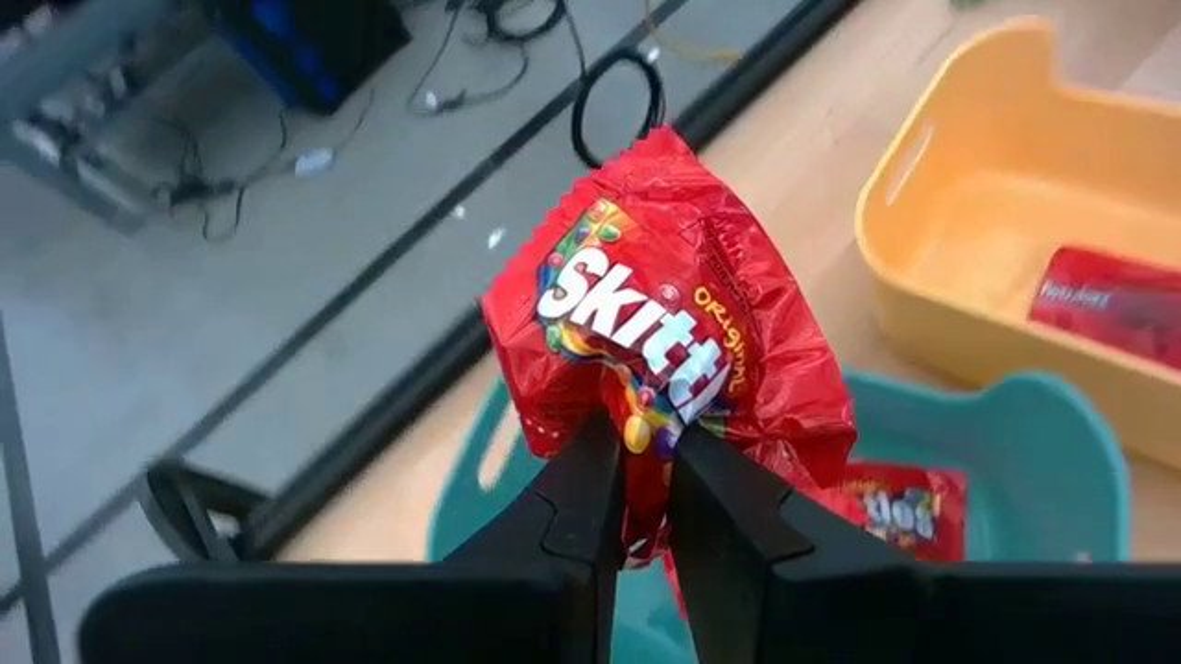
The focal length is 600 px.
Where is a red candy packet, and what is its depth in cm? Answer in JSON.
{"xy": [650, 316], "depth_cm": 9.6}
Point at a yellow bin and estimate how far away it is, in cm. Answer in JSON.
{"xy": [1030, 165], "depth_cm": 28.9}
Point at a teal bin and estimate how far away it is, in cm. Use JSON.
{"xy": [1023, 434], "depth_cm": 19.8}
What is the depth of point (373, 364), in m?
1.536
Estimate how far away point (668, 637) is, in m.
0.249
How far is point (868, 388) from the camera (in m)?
0.228
